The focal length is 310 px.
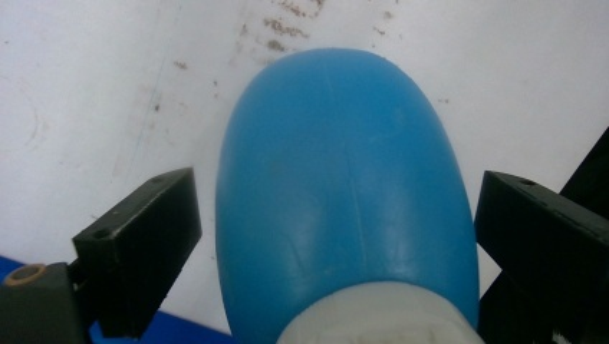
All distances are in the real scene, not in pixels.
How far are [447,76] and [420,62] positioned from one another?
22mm

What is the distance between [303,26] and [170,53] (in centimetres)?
8.4

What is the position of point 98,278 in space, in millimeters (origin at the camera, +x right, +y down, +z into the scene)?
(-43, 22, 65)

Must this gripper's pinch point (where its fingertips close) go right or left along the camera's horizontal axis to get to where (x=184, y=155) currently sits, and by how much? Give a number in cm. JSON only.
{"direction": "left", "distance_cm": 9.1}

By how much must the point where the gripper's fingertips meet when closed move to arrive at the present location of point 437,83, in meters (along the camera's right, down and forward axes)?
(0.079, -0.067, 0.094)

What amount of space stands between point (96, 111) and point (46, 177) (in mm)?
61

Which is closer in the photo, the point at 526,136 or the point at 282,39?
the point at 282,39

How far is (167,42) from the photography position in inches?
7.47

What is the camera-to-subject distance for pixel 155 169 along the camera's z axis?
0.213 m

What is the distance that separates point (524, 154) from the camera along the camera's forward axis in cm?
22.7

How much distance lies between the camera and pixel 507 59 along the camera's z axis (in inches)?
8.10

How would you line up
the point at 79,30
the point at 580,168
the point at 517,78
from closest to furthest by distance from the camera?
1. the point at 79,30
2. the point at 517,78
3. the point at 580,168

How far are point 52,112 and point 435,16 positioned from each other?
0.251 m

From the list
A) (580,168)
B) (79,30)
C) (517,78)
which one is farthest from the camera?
(580,168)

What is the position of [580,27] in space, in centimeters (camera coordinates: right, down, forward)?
(18.1, -9.5, 20.3)

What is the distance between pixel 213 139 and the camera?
0.688 feet

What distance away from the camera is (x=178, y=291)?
0.797ft

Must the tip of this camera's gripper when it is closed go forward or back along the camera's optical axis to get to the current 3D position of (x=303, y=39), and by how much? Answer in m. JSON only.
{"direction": "forward", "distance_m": 0.081}

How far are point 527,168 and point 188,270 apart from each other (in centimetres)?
26.6

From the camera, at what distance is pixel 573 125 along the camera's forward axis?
22.3cm

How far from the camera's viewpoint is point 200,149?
21.1cm

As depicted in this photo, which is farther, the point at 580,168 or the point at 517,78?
the point at 580,168

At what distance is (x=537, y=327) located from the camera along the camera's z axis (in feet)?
0.897

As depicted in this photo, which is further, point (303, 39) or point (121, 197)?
point (121, 197)

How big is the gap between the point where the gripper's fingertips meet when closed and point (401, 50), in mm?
133

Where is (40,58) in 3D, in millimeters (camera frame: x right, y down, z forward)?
(-160, -70, 188)
